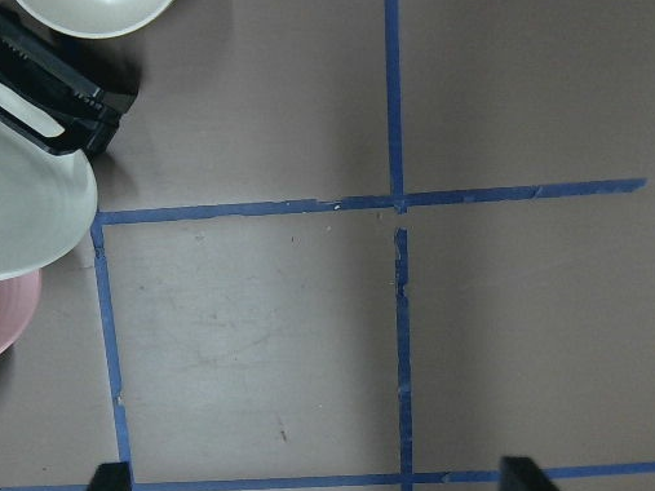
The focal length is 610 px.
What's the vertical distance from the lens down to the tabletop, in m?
0.470

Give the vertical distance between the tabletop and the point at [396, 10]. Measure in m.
0.000

